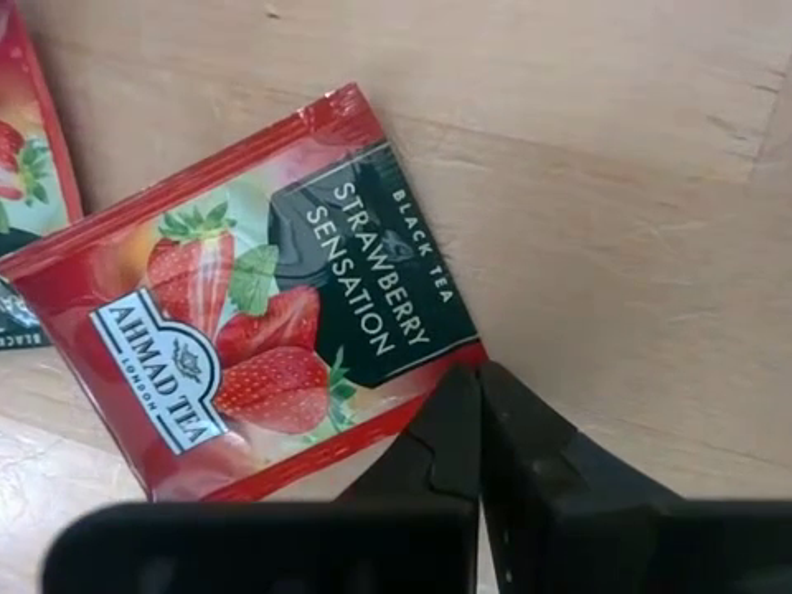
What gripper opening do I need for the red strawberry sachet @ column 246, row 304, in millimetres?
Just about 73 millimetres.
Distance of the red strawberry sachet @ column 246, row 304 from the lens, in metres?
Depth: 0.099 metres.
